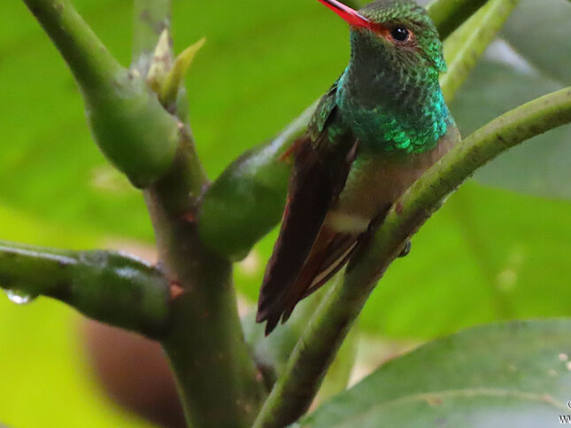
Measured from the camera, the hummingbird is 28.9 cm away.
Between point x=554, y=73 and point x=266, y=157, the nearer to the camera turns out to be point x=266, y=157.
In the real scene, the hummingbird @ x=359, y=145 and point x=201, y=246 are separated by 3.7 cm, point to point.
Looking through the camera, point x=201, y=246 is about 28.8 cm away.
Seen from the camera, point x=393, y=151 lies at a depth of 28.6 cm.
